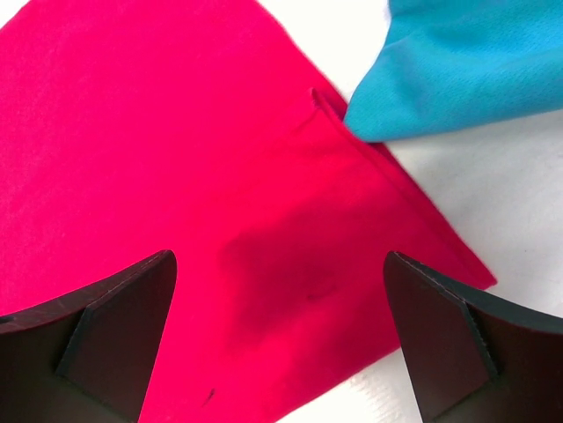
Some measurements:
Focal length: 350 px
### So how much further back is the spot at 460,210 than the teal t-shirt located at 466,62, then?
3.9 centimetres

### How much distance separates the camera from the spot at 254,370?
18.5 centimetres

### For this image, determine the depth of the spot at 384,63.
15.5 centimetres

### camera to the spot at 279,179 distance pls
18.8 centimetres

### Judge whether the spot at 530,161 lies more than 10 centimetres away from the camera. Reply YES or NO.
YES

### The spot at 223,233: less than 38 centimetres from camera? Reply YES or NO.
YES

